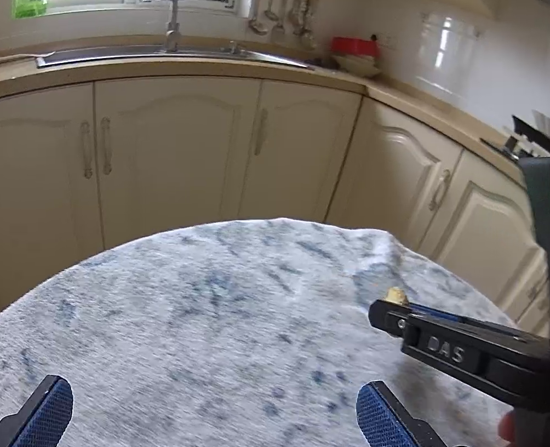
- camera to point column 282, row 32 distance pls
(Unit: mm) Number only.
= 1460
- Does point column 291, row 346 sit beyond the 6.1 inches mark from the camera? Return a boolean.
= true
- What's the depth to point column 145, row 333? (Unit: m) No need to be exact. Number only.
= 0.20
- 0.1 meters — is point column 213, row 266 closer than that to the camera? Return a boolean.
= false
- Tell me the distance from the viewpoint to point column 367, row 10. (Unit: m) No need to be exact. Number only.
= 1.59
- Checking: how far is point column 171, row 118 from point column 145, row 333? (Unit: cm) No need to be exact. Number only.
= 70
